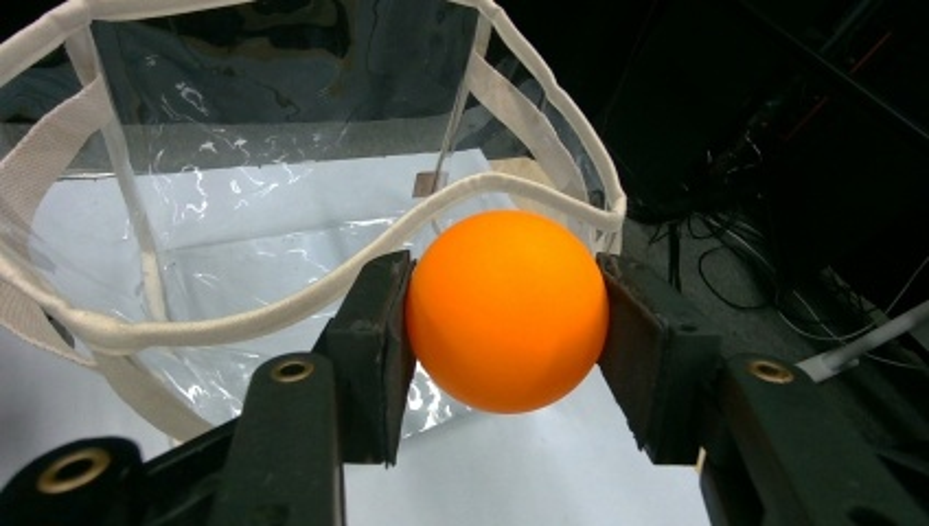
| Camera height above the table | 324 millimetres |
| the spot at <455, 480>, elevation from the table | 0 millimetres |
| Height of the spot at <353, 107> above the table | 126 millimetres |
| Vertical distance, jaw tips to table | 242 millimetres |
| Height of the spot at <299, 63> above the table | 161 millimetres |
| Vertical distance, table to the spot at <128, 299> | 0 millimetres |
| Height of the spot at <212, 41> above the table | 178 millimetres |
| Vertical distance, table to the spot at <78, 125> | 159 millimetres |
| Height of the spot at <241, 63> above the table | 162 millimetres |
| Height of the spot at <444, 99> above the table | 139 millimetres |
